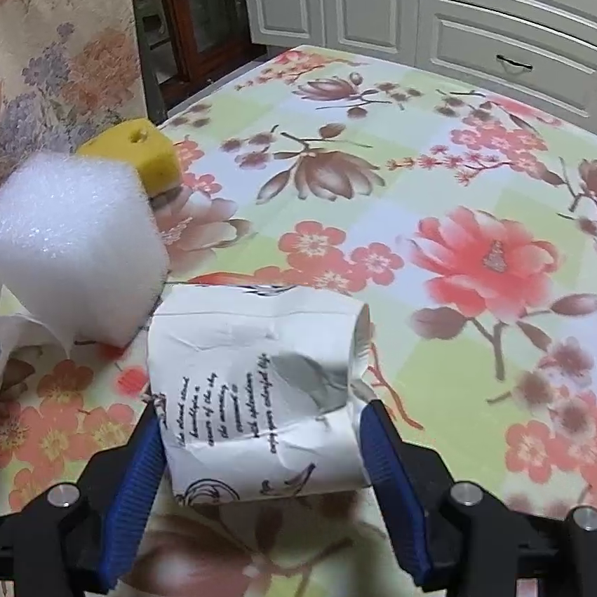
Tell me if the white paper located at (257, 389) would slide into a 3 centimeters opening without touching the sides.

no

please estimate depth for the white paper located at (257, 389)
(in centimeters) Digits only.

10

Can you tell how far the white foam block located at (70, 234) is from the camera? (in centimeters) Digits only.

14

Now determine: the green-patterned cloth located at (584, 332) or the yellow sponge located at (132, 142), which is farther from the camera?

yellow sponge

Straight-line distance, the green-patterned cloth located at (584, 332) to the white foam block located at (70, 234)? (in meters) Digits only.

0.22

